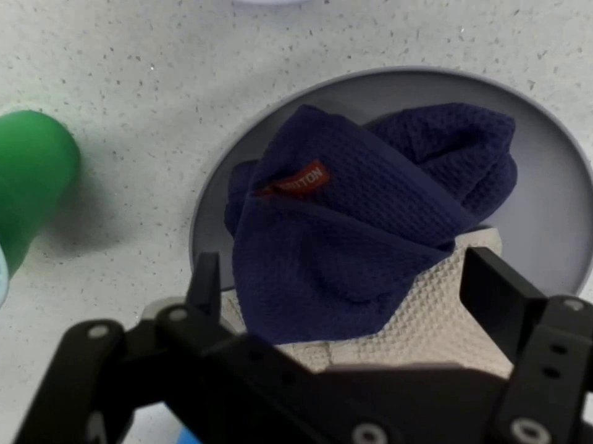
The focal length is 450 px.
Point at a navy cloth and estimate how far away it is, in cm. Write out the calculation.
Location: (336, 244)
Edge pixels: (226, 225), (480, 222)
Size in the image = sqrt((480 - 226)^2 + (225 - 222)^2) = 254 px
Real size: about 14.4 cm
Distance = focal length * real size / size in the image = 450 * 14.4 / 254 = 25.5 cm
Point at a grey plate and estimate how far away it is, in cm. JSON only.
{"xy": [547, 219], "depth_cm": 28.8}
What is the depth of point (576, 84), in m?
0.25
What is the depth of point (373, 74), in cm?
24.5
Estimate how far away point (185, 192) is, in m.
0.31
